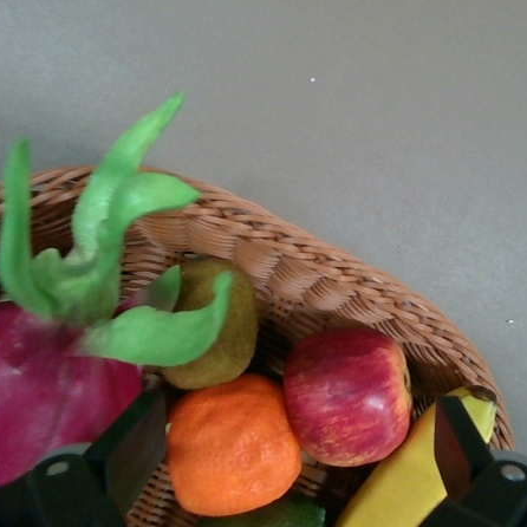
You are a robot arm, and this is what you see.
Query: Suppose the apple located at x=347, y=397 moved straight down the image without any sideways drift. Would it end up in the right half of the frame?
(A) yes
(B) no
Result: (A) yes
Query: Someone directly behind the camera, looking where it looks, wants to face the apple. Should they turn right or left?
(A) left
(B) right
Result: (B) right
